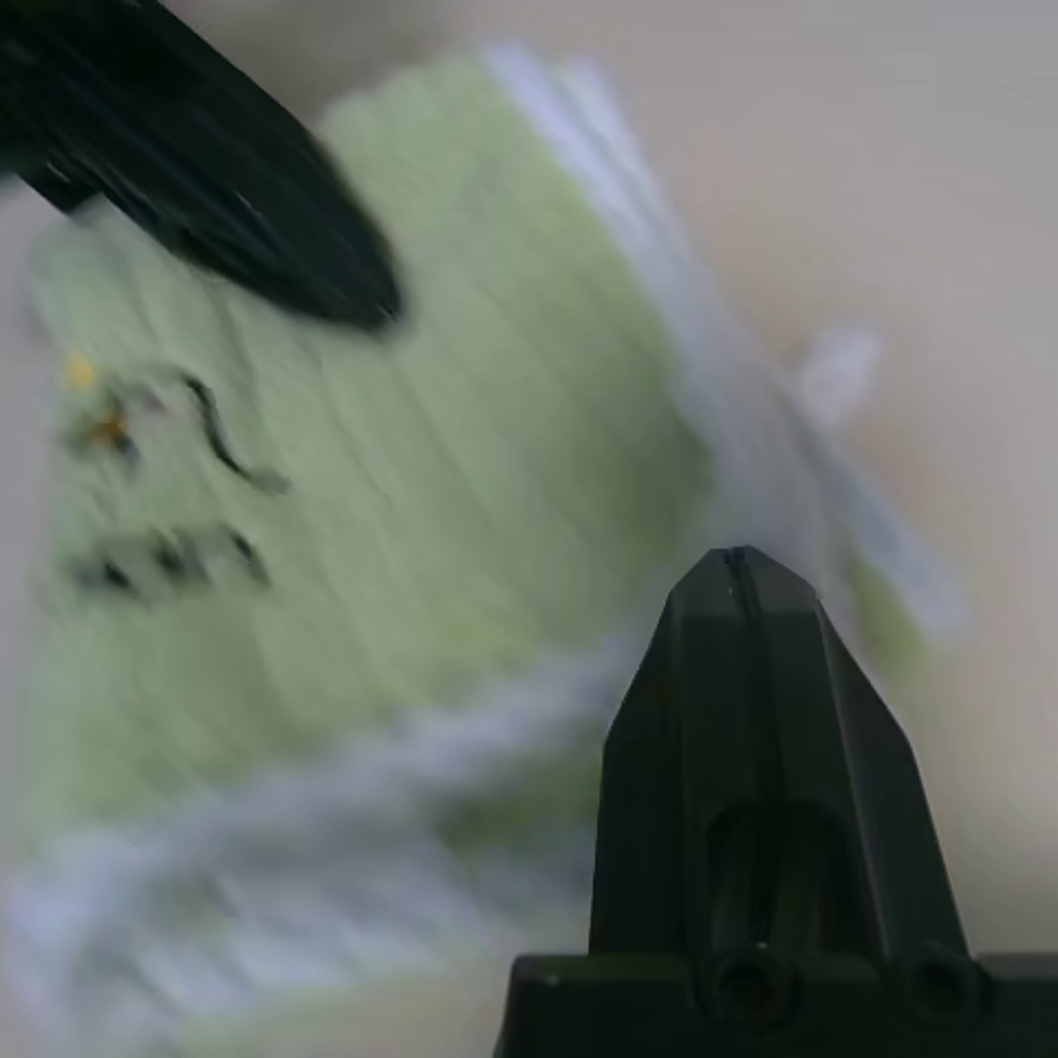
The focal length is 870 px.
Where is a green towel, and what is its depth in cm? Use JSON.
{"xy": [333, 660], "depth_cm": 13.9}
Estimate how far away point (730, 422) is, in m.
0.144
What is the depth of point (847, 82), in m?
0.212
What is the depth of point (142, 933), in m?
0.126
